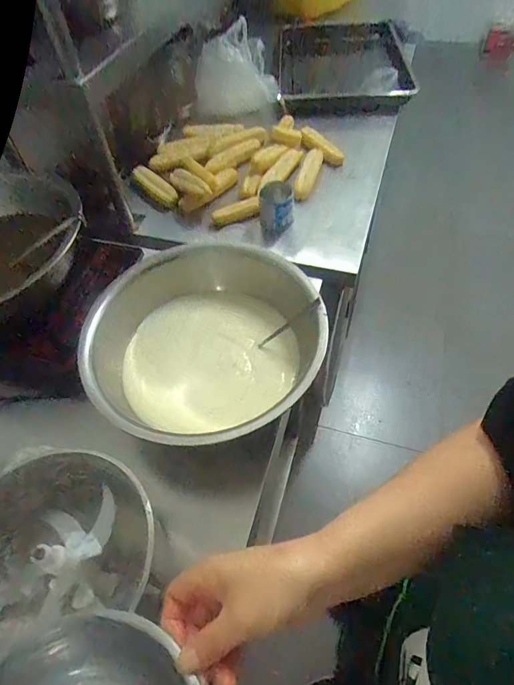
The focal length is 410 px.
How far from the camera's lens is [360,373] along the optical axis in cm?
97.9

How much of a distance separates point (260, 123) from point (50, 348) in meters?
0.77

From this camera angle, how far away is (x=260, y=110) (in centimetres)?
97.8

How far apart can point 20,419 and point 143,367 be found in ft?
0.65

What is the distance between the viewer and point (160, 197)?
32.23 inches

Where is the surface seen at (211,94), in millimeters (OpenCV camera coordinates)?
(-119, -646, 1064)

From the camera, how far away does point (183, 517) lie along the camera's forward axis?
23.90 inches

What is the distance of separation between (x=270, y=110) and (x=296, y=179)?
0.652ft

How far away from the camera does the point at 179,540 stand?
58.2cm

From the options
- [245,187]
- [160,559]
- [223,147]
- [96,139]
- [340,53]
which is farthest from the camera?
[340,53]

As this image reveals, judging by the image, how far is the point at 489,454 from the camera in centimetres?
30.0

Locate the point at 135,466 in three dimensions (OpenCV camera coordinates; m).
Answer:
(-0.178, 0.181, 0.598)

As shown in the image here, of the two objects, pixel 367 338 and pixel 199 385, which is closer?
pixel 199 385

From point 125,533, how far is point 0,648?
0.494 ft

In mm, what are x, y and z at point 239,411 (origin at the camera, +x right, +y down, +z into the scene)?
(-24, 94, 558)

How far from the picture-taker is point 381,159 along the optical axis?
1.07 meters

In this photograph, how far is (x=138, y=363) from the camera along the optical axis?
58.3 centimetres

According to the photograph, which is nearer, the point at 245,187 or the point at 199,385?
the point at 199,385

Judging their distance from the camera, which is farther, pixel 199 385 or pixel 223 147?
pixel 223 147

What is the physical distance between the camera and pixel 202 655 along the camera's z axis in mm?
260

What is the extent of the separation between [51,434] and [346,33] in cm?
137.6

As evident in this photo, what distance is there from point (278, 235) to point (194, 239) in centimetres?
17.0

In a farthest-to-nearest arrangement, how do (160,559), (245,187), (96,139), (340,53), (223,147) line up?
1. (340,53)
2. (223,147)
3. (245,187)
4. (96,139)
5. (160,559)
